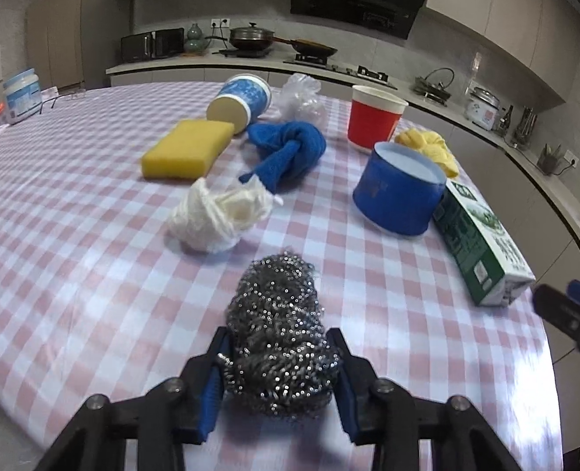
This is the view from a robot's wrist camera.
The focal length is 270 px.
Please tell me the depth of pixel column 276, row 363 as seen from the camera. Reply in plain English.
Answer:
Approximately 83 mm.
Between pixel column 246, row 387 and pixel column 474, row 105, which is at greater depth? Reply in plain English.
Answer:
My answer is pixel column 474, row 105.
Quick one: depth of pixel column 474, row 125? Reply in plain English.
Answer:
Close to 1405 mm.
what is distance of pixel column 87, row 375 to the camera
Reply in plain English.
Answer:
Somewhere near 90 mm.
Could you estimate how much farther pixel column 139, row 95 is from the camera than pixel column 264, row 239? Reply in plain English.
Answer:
Estimated 279 mm.
